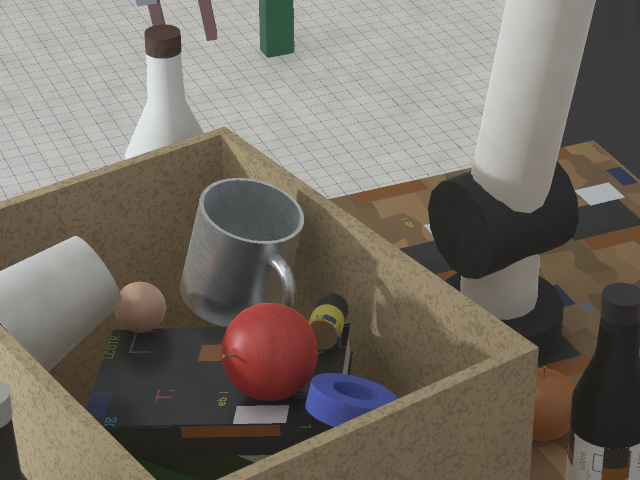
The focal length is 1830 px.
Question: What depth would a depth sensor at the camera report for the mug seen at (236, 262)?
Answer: 1.39 m.

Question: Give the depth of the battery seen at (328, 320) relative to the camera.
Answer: 1.36 m.

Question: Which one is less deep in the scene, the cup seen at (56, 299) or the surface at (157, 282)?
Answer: The cup seen at (56, 299).

